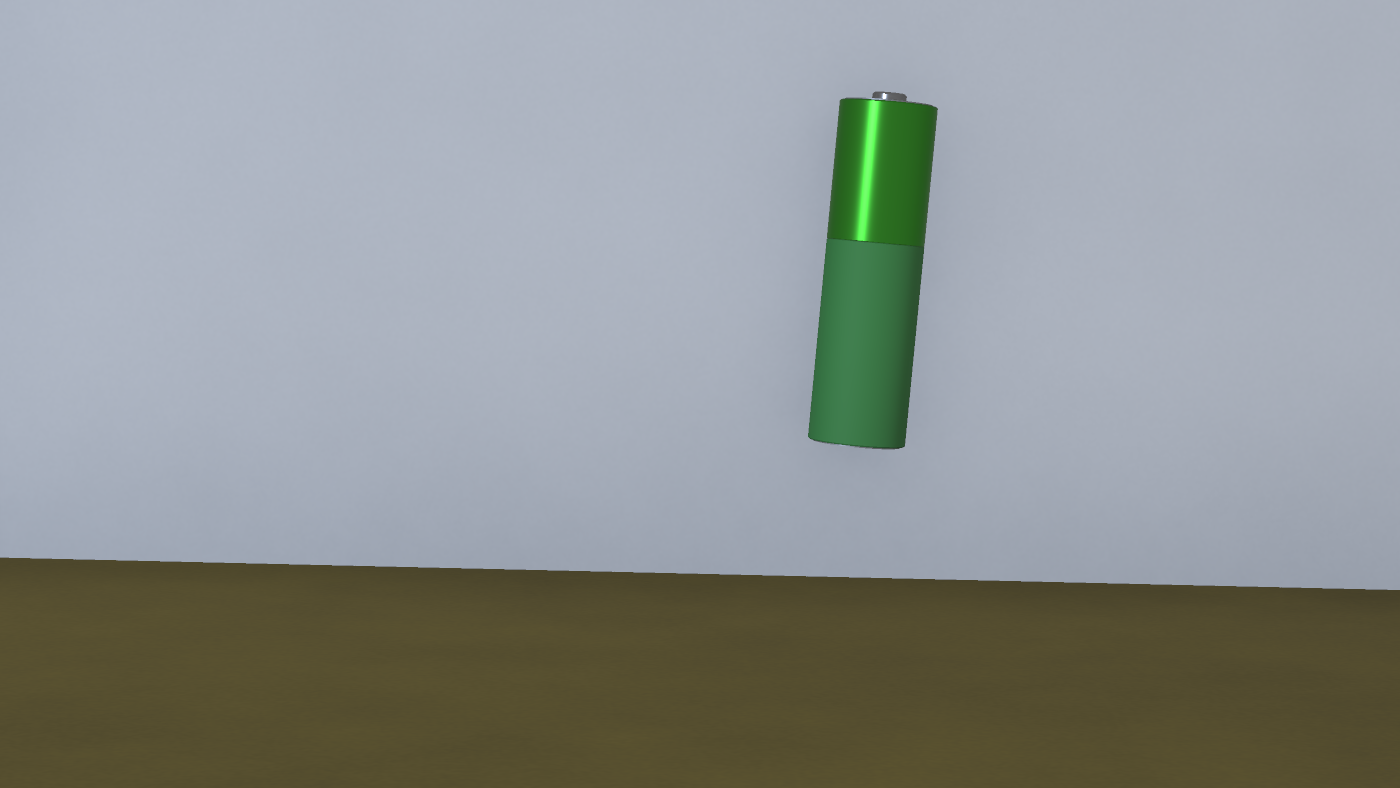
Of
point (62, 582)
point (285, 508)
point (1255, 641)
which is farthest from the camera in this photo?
point (285, 508)

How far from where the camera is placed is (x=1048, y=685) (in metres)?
0.275

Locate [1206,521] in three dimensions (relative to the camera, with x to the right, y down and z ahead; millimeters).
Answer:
(76, 19, 357)

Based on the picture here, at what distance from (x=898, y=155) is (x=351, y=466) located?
0.308 feet

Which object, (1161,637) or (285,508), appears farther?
(285,508)

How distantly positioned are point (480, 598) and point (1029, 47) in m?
0.115

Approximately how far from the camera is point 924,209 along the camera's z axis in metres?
0.343

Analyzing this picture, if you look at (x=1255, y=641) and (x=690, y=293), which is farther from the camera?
(x=690, y=293)

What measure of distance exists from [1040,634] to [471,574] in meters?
0.089

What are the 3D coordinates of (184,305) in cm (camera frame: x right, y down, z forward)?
(-7.7, -1.3, 35.5)

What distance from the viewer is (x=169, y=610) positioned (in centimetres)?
31.3

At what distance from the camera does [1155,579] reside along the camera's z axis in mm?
358

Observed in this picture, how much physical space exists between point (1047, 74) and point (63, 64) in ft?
0.478

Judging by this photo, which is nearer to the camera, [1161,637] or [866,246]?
[1161,637]

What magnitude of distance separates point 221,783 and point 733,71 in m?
0.166

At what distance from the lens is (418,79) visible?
35.2cm

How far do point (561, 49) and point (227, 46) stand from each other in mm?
49

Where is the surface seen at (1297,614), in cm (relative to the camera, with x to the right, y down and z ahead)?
(8.3, 3.1, 33.2)

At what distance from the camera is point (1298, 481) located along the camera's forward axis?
357 mm

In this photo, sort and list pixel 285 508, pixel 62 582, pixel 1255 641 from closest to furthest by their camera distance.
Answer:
1. pixel 1255 641
2. pixel 62 582
3. pixel 285 508

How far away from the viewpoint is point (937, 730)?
0.248 meters

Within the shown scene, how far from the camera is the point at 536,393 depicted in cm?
35.6

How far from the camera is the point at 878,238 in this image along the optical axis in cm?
34.0
